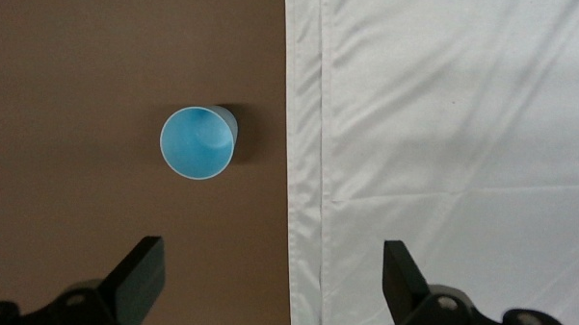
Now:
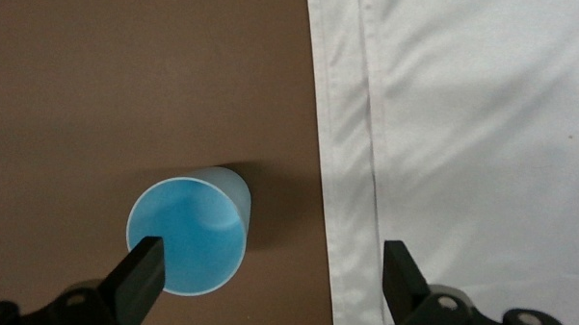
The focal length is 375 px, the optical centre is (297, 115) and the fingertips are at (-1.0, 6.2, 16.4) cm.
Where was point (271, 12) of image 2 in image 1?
[259, 2]
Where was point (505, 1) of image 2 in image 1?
[418, 7]
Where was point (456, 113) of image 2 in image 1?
[379, 81]
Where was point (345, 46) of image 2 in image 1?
[308, 29]
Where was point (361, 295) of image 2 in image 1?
[307, 198]
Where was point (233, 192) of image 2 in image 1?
[227, 120]
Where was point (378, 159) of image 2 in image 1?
[324, 108]
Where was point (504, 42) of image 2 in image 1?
[415, 35]
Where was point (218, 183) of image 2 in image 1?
[218, 112]
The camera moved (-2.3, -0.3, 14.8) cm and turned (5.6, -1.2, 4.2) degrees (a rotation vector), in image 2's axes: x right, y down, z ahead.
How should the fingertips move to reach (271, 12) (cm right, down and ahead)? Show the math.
In image 1: (259, 2)
Lens distortion: small
With the camera's turn undone = (259, 2) rotated by (-5.6, 1.2, -4.2) degrees = (261, 44)
Parallax in y = 44 − 12 = 32 px
Pixels from centre = 44 − 115 = -71 px
Depth = (focal length × move down − pixels from centre × move ahead) ÷ parallax = (375 × (-0.3) − (-71) × 14.8) ÷ 32 = (-112.5 − (-1050.8)) ÷ 32 = 938.3 ÷ 32 = 29.3 cm
Right of the camera = (x − centre x) × depth ÷ focal length = (271 − 297) × 29.3 ÷ 375 = -2.0 cm
Down from the camera = (y − centre y) × depth ÷ focal length = (12 − 115) × 29.3 ÷ 375 = -8.0 cm
Offset = (right, down, depth) − fingertips = (-2.0, -8.0, 29.3) − (-1.0, 6.2, 16.4) = (-1.0, -14.2, 12.9) cm
Between the fingers? no
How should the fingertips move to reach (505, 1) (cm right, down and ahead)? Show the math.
In image 1: (418, 7)
Lens distortion: small
With the camera's turn undone = (418, 7) rotated by (-5.6, 1.2, -4.2) degrees = (417, 36)
Parallax in x = 417 − 505 = -88 px
Pixels from centre = 417 − 297 = 120 px
Depth = (focal length × move right − pixels from centre × move ahead) ÷ parallax = (375 × (-2.3) − 120 × 14.8) ÷ (-88) = (-862.5 − 1776) ÷ (-88) = -2638.5 ÷ (-88) = 30.0 cm
Right of the camera ≈ 16.8 cm
Down from the camera ≈ -9.3 cm
Offset = (right, down, depth) − fingertips = (16.8, -9.3, 30.0) − (-1.0, 6.2, 16.4) = (17.8, -15.5, 13.6) cm
Between the fingers? no
